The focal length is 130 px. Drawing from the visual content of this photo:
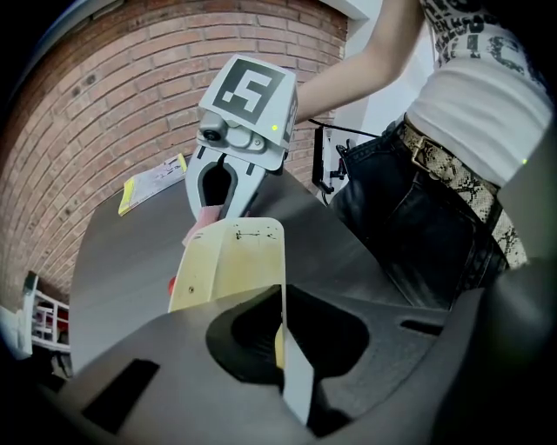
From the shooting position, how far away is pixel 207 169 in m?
0.14

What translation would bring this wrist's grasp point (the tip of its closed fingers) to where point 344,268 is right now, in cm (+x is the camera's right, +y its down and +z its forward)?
(9.8, 2.5, 8.7)

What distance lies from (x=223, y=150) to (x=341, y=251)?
23.4 cm

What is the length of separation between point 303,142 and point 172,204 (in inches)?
28.36

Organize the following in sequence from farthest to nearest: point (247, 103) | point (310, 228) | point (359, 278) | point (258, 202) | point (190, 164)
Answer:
point (258, 202) → point (310, 228) → point (359, 278) → point (190, 164) → point (247, 103)

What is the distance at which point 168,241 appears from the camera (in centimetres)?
22.2

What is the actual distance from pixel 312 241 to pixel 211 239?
0.16 metres

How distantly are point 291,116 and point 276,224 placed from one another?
0.11m

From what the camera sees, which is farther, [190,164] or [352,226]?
[352,226]

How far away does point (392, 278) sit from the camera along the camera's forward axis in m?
0.17

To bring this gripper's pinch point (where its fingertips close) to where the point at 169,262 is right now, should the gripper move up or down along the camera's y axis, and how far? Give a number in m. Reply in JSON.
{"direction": "down", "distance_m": 0.024}

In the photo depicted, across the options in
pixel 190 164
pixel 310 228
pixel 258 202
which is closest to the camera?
pixel 190 164

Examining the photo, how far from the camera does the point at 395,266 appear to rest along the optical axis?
0.17 metres

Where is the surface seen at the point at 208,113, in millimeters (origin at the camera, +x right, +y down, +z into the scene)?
(-70, -106, 98)

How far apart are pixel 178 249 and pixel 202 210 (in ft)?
0.50

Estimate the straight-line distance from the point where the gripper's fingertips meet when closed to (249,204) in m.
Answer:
0.10

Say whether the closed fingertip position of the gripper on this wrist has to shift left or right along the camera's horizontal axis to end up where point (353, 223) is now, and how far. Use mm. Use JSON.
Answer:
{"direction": "right", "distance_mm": 148}

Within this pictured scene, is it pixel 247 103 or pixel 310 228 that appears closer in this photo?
pixel 247 103

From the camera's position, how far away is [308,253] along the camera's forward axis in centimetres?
21.4

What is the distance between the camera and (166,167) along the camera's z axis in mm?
379

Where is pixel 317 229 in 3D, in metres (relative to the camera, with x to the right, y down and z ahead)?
(0.071, 0.018, 0.242)

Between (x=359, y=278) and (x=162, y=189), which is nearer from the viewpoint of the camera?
(x=359, y=278)

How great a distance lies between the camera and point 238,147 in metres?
0.12

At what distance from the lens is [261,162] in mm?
136

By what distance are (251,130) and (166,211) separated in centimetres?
30.5

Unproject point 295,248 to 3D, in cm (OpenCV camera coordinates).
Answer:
(2.7, 4.7, 22.0)

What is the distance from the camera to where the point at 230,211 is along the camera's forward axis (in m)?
0.15
